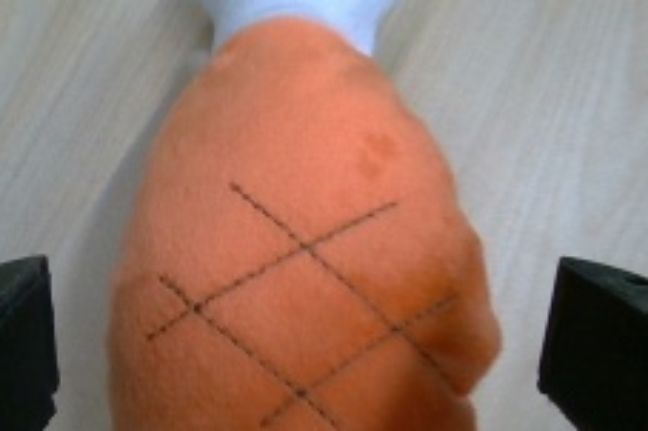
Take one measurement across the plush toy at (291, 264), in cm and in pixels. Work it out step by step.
Real size ≈ 6.7 cm
Edge pixels: (121, 264), (481, 264)
Size in the image = 481 - 121 = 360 px
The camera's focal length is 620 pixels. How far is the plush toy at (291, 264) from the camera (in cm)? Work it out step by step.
Distance = focal length × real size / size in the image = 620 × 6.7 / 360 = 11.5 cm
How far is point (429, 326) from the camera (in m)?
0.109
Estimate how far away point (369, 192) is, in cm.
11.3
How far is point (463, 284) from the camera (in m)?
0.113
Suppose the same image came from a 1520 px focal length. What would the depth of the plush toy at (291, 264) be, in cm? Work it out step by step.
Distance = focal length × real size / size in the image = 1520 × 6.7 / 360 = 28.3 cm
